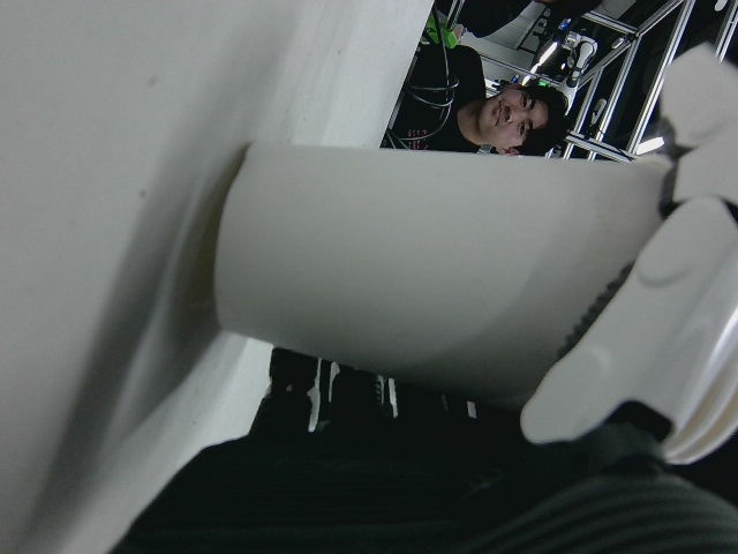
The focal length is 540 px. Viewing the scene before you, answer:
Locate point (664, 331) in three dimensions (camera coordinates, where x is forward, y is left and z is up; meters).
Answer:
(0.075, -0.041, -0.007)

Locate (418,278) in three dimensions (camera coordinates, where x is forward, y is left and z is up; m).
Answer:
(0.113, -0.010, 0.000)

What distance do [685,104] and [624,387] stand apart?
52 mm

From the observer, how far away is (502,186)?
11.7cm

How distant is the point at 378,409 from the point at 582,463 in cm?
6.6

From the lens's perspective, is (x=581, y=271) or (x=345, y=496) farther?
(x=581, y=271)

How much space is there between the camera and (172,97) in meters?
0.092

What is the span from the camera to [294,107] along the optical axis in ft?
0.563

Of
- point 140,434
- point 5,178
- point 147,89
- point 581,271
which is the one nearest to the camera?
point 5,178

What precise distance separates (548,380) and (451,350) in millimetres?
33

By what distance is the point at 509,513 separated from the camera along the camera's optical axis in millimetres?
75

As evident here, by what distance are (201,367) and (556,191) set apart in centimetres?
12.4

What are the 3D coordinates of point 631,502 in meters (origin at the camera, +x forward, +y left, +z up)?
(0.067, -0.033, -0.028)

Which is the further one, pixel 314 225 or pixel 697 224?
pixel 314 225

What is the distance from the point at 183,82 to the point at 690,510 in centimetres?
10.0

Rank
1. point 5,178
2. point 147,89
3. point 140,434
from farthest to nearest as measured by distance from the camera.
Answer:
point 140,434 → point 147,89 → point 5,178

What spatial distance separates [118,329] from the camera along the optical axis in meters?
0.105

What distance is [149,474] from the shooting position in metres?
0.163

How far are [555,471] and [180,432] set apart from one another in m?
0.140

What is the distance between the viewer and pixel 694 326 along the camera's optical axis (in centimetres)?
7.4

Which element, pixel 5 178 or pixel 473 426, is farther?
pixel 473 426

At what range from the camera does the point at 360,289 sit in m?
0.117

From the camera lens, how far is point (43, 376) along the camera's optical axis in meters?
0.084
